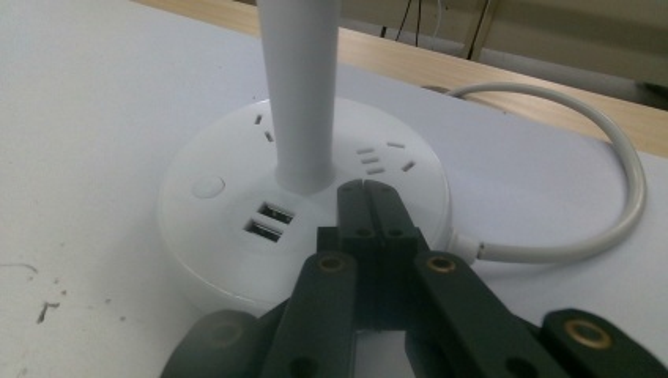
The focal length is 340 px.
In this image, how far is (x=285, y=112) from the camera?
107mm

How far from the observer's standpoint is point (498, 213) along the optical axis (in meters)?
0.165

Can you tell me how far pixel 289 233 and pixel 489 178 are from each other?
0.389 ft

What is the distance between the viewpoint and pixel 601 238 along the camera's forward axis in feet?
0.483

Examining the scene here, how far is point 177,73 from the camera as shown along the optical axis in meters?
0.244

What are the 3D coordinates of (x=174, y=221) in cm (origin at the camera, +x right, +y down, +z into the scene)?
(-5.6, 1.1, 12.0)

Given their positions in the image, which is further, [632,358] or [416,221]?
[416,221]

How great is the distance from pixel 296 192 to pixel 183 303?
6.0 cm

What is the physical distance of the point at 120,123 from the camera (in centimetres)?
20.3

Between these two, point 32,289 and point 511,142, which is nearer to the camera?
point 32,289

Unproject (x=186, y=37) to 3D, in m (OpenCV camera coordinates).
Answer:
(-0.122, -0.126, 0.284)

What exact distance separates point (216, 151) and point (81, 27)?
253mm

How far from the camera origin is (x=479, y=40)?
4.043 feet

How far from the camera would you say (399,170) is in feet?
0.457

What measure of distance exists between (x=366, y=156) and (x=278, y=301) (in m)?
0.070

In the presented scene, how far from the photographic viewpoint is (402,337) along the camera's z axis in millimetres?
121

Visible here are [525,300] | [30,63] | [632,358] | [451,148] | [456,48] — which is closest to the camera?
[632,358]

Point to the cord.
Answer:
[635, 189]
